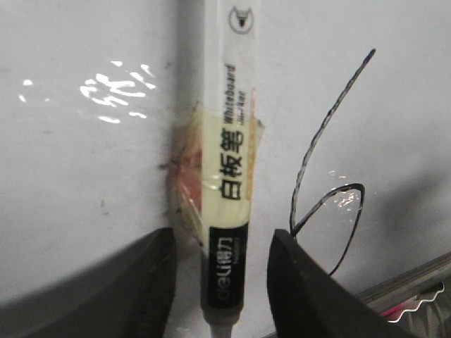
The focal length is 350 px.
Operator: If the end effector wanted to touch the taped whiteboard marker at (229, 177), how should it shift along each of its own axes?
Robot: Right: 0 centimeters / up: 3 centimeters / back: 1 centimeter
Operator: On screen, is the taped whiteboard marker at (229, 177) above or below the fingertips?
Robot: Above
